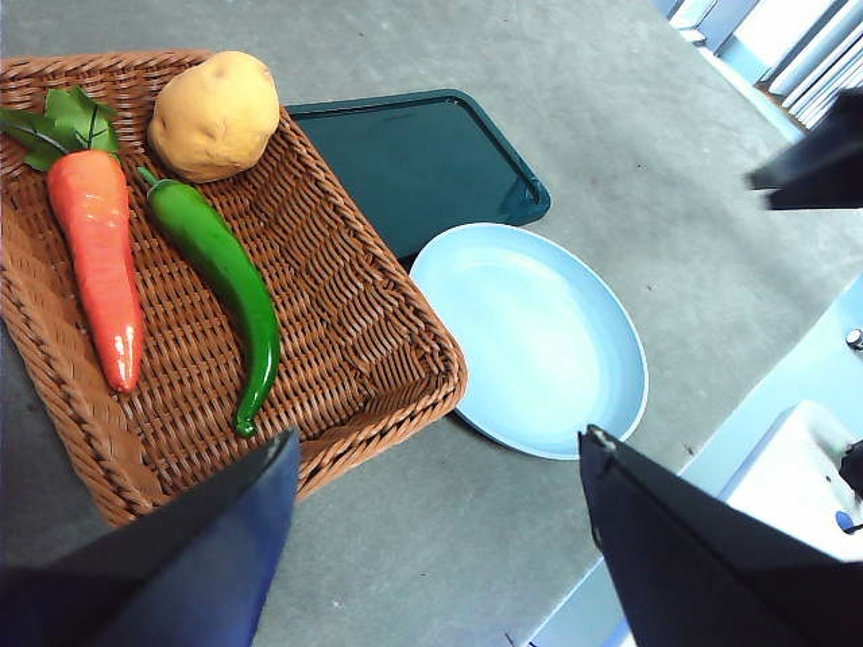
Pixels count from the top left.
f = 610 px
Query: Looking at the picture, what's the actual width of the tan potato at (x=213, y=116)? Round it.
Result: About 0.08 metres
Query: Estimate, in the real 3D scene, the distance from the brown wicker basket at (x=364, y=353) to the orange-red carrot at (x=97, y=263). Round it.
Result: About 0.15 metres
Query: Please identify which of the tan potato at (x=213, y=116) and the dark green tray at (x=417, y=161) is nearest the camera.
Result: The tan potato
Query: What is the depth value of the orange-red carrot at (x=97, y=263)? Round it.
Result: About 0.32 metres
